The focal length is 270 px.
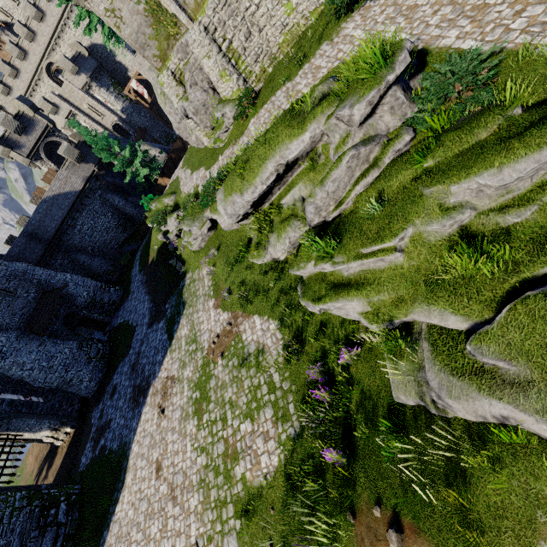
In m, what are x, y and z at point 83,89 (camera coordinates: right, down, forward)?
(-28.77, -27.86, 41.38)

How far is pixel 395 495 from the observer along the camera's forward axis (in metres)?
5.46

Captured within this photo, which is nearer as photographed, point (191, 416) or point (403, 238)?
point (403, 238)

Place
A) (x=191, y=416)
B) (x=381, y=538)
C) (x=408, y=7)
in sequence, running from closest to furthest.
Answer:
(x=381, y=538) → (x=408, y=7) → (x=191, y=416)

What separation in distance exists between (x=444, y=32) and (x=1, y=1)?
71.3 m

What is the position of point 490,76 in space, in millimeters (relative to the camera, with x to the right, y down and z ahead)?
(4939, -4491, 6234)

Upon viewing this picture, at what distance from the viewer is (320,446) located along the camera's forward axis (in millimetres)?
8000

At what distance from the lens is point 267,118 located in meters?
13.7

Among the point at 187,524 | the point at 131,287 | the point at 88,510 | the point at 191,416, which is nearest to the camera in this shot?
the point at 187,524

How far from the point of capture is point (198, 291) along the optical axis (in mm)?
17375

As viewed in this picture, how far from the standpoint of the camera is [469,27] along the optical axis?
7543 mm

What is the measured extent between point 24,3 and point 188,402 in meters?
57.5

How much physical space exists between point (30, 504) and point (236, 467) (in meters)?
15.9

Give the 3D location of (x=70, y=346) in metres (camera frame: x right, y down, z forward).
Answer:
(-17.50, 6.30, 23.58)

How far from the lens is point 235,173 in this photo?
11891mm

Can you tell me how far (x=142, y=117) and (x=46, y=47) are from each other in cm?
1451

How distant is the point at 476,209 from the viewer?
5426 millimetres

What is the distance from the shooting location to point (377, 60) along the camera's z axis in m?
6.72

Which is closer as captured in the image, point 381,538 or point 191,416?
point 381,538

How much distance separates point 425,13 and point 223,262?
43.0 feet

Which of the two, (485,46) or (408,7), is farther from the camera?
(408,7)

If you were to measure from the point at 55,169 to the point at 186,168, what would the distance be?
22118 mm

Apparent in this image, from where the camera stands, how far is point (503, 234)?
5.07 meters
